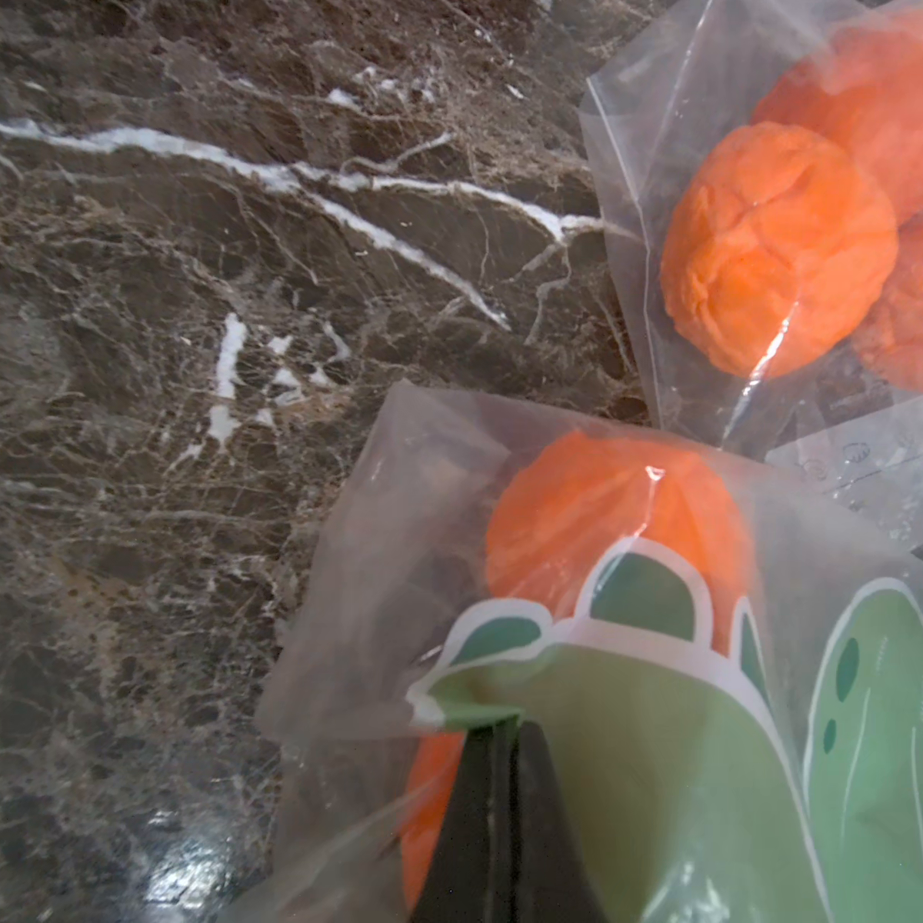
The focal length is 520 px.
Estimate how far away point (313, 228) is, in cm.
17.7
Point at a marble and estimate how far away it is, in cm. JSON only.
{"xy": [134, 228], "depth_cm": 16.3}
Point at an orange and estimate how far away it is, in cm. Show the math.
Position in the image: (781, 238)
Opposite edges: (684, 194), (864, 314)
Size in pixels = √((864 − 684)² + (314 − 194)²) = 216 px
Actual size ≈ 6.5 cm
Depth = focal length × actual size ÷ size in pixels = 520 × 6.5 ÷ 216 = 15.6 cm
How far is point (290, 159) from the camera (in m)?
0.180
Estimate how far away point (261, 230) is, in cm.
17.2
